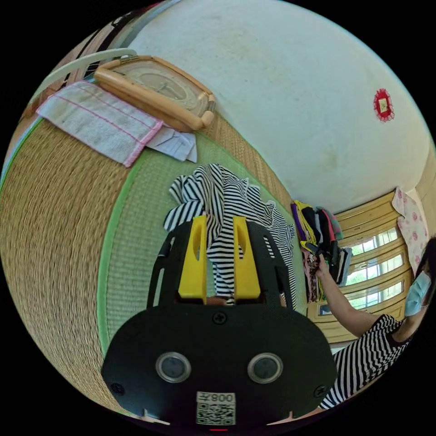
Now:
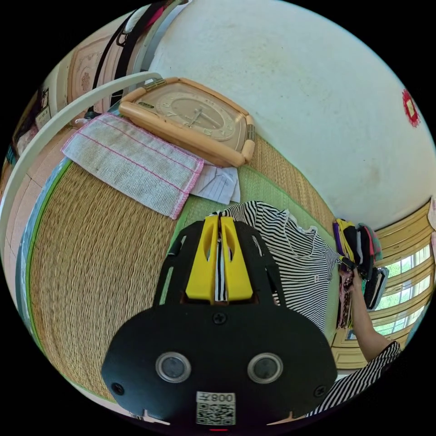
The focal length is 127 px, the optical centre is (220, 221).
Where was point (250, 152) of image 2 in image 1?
[209, 119]
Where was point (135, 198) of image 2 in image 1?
[92, 145]
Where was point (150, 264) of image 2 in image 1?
[98, 209]
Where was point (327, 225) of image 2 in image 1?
[285, 204]
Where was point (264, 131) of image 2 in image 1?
[225, 111]
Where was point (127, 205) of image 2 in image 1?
[84, 152]
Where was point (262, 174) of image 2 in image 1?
[219, 145]
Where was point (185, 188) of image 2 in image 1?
[142, 139]
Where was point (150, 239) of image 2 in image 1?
[101, 185]
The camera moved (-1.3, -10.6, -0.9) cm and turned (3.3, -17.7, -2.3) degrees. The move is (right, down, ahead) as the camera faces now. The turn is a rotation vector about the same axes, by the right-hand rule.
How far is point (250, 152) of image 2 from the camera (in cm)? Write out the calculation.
Same point in image 1: (209, 119)
Lens distortion: too large to triangulate
Estimated depth: about 38.7 cm
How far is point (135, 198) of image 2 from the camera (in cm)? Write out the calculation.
Same point in image 1: (92, 145)
Lens distortion: too large to triangulate
Estimated depth: about 24.3 cm
